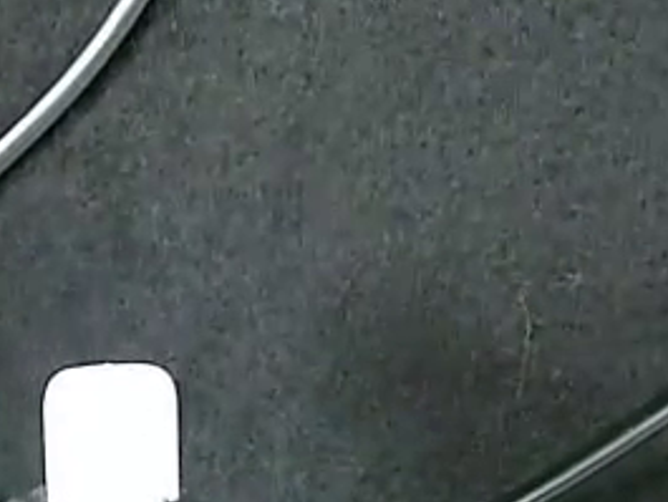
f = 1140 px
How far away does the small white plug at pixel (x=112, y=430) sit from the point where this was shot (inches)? 4.9 in from the camera.
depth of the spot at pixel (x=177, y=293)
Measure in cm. Looks like 18.3 cm.
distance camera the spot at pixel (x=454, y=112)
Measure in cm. It's 18.9 cm away.
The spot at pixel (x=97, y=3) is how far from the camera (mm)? Approximately 191 mm.
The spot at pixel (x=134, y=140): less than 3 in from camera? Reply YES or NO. NO
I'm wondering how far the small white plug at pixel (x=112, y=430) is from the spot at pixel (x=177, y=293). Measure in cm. Around 6.1 cm.
